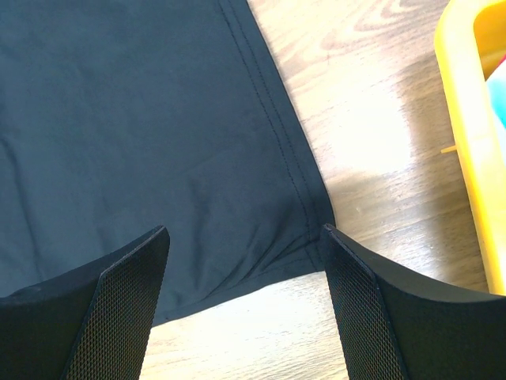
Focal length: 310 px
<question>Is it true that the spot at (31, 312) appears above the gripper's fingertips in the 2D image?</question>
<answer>no</answer>
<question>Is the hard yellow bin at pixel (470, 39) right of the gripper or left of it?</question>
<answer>right</answer>
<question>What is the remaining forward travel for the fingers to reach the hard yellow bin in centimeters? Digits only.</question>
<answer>4.3</answer>
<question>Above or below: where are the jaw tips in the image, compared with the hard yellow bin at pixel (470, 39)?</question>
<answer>below</answer>
